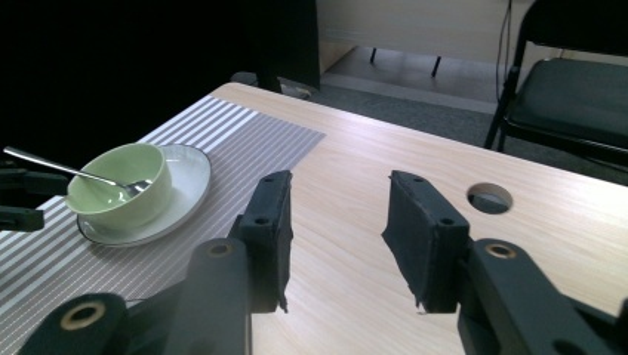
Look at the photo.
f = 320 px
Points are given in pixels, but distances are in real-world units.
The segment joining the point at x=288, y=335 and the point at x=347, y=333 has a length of 2.2 inches.
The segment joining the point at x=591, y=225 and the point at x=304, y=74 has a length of 55.7 inches.
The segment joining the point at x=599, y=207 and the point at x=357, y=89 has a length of 62.3 inches.
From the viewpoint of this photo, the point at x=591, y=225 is 13.1 inches away.
